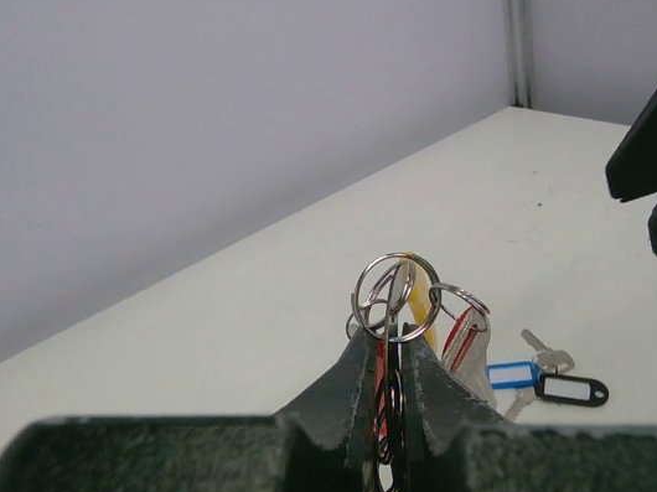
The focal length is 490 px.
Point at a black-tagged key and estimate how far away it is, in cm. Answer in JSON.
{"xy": [555, 388], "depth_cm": 33.3}
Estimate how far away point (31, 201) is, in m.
0.505
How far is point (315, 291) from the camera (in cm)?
49.8
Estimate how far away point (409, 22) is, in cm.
67.4
